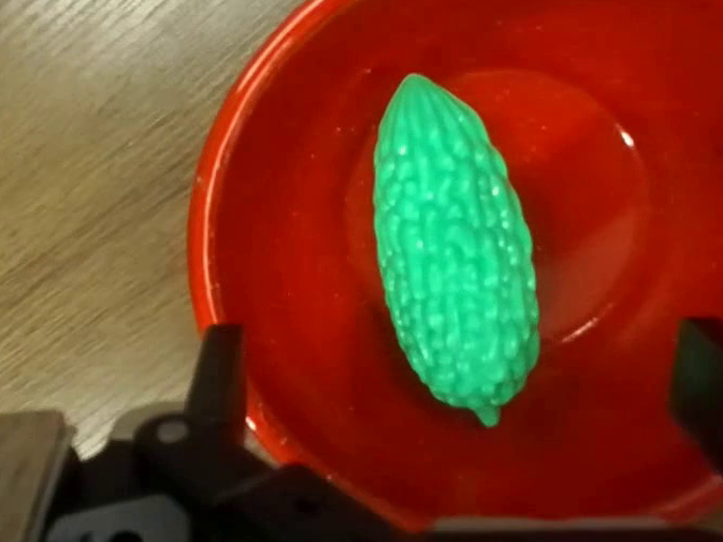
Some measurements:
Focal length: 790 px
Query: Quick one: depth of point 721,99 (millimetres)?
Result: 205 mm
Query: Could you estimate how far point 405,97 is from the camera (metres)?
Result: 0.21 m
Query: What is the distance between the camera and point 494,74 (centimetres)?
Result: 23 cm
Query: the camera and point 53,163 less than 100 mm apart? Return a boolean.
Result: false
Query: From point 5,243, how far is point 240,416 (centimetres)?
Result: 17 cm
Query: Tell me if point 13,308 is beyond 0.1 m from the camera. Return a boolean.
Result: true
